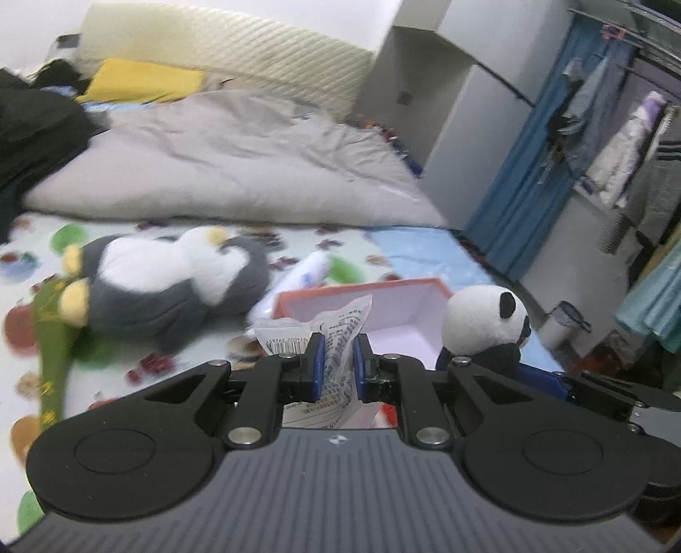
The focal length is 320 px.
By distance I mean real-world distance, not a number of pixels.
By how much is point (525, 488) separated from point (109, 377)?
17.57 inches

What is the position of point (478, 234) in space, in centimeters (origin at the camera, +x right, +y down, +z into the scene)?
(114.3, -26.4, 244.2)

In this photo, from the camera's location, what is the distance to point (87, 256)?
34.6cm

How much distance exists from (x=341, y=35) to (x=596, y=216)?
2094mm

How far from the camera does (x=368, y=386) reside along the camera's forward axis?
0.100m

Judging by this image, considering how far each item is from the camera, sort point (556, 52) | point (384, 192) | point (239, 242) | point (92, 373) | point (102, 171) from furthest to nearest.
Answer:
point (556, 52), point (384, 192), point (102, 171), point (239, 242), point (92, 373)

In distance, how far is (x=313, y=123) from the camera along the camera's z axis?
1.201 metres

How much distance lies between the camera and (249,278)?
17.38 inches

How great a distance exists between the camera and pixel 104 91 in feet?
3.443

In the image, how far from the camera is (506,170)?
2153 millimetres

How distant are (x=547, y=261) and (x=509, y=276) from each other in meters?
0.339

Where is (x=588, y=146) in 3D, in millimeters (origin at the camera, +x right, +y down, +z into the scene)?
(1105, -532, 1020)

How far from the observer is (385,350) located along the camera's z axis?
53.9 centimetres

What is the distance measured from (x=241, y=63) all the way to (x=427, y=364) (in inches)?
70.78

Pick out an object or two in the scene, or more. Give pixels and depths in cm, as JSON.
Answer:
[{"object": "crinkly printed plastic packet", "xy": [336, 323], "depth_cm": 15.1}]

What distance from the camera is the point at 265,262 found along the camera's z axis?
0.483 meters

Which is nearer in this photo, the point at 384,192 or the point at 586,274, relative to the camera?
the point at 384,192

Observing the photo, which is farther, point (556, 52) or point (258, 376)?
point (556, 52)
